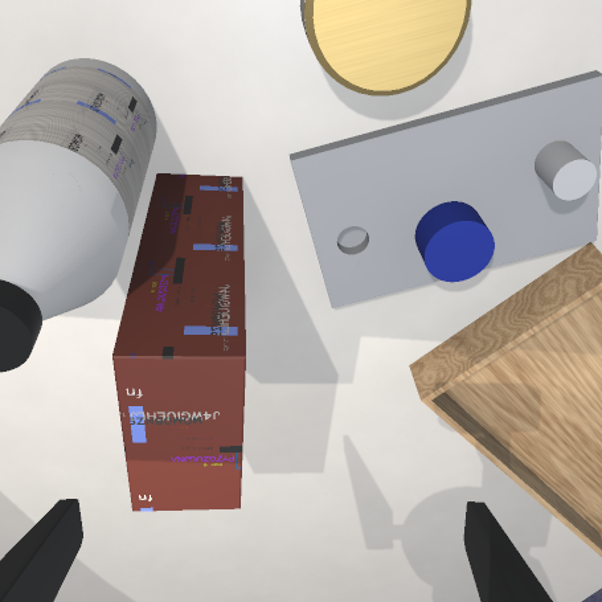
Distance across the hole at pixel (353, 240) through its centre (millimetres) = 22 millimetres
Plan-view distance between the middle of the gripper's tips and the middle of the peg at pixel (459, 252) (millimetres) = 157 millimetres
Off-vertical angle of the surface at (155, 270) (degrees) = 0 deg
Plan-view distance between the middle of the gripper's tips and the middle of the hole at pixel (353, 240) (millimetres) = 114 millimetres
